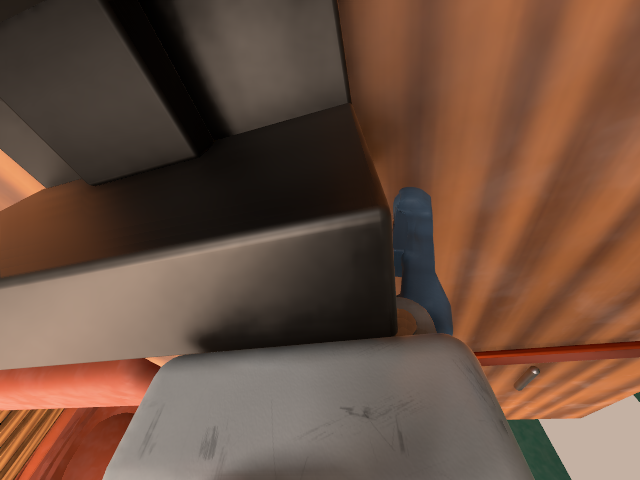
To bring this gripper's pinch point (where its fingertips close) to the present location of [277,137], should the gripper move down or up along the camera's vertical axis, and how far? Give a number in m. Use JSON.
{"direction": "up", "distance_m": 0.023}

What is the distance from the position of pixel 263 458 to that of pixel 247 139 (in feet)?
0.285

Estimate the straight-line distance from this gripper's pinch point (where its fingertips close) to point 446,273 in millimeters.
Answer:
118

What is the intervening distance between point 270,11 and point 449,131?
3.51 inches

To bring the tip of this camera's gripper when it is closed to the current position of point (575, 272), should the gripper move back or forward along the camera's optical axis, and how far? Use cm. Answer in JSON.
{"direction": "forward", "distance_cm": 5.0}

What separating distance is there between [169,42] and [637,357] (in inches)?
18.92

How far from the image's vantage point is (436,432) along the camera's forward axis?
3.4 cm

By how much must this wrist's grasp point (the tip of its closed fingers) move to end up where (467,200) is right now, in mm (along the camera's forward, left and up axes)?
(11, -86, 13)

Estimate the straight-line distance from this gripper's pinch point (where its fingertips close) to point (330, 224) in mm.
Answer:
90

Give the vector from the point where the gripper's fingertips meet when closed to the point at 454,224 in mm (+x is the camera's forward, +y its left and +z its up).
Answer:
(23, -86, 0)

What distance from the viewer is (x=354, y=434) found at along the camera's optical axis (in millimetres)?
36

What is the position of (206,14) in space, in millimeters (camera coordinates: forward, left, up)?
(72, 36, 72)

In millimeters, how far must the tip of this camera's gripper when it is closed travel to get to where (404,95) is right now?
68

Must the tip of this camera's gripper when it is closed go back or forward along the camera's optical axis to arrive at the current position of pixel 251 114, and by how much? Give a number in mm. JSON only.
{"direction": "back", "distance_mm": 32}

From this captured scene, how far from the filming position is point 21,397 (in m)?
0.486

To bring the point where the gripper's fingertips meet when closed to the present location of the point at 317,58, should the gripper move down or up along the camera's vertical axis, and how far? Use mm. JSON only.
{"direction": "up", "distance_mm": 53}

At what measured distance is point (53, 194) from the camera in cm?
9.7

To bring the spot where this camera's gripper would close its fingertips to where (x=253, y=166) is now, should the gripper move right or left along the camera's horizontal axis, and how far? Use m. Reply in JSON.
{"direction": "left", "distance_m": 0.019}

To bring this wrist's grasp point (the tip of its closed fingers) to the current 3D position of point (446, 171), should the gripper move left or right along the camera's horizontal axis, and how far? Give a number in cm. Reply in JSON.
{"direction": "right", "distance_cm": 6.7}

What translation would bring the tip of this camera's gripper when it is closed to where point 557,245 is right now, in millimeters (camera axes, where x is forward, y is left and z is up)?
(32, -162, -14)
